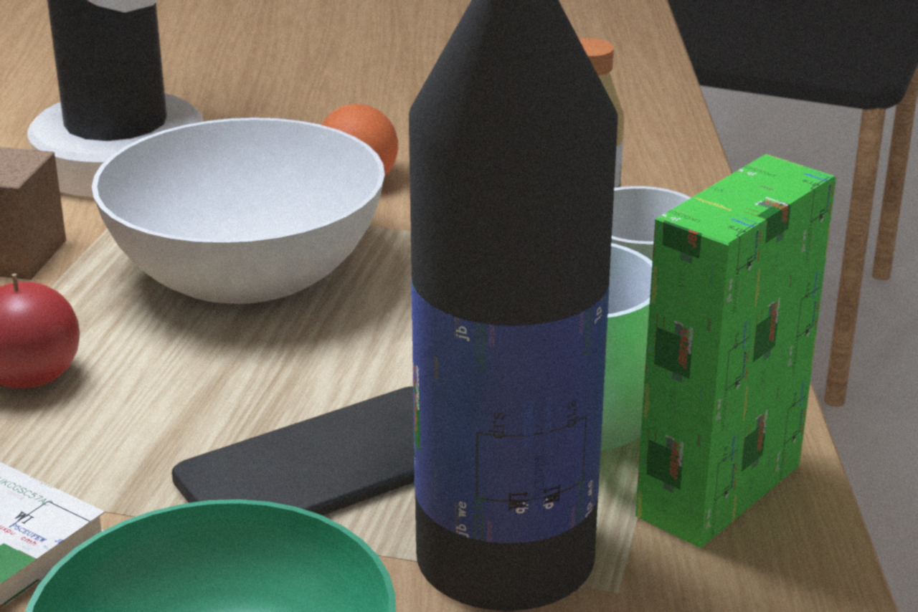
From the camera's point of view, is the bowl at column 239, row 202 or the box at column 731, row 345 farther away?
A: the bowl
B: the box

A

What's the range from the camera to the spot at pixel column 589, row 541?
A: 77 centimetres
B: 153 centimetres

A

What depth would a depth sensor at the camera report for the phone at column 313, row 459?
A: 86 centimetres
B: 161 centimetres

A

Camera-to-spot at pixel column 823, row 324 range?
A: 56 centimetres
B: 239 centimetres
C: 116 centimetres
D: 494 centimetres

B

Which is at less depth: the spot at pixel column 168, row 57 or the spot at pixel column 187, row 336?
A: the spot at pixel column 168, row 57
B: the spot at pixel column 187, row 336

B

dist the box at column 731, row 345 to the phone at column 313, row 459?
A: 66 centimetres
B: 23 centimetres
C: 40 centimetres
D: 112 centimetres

B

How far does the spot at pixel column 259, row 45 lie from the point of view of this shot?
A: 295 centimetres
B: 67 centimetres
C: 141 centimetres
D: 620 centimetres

C

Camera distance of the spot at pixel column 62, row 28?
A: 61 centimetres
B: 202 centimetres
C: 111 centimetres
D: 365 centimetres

C

